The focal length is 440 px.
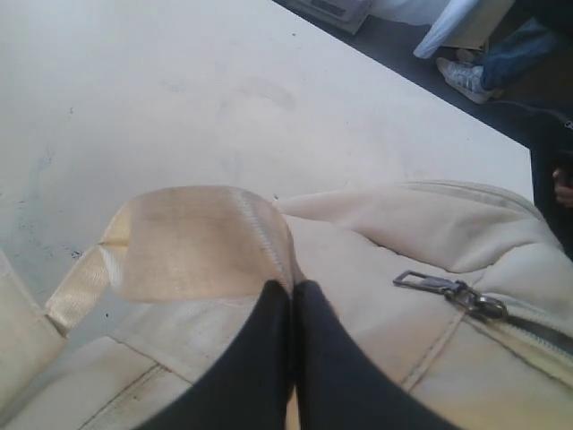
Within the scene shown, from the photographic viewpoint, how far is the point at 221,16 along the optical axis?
0.519 m

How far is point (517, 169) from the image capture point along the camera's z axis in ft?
1.849

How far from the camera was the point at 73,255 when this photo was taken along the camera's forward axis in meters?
0.321

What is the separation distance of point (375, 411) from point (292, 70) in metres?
0.482

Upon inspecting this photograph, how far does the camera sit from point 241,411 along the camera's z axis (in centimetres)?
6.3

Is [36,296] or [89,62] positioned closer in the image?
[36,296]

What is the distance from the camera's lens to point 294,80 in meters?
0.505

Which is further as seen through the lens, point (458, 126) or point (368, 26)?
point (368, 26)

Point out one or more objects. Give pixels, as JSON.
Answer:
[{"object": "strap", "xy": [197, 242]}]

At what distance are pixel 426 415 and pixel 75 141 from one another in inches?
14.57

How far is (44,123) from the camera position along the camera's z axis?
0.367m

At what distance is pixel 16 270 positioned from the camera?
30.2cm

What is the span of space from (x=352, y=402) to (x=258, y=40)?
0.502 metres

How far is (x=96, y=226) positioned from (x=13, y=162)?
8.0 cm

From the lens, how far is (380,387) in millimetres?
70

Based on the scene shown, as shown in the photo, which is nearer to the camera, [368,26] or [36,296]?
[36,296]

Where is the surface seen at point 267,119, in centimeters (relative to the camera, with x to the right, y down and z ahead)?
(-1.8, -7.8, 45.9)

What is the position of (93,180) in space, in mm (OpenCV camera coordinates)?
(-154, -12, 357)
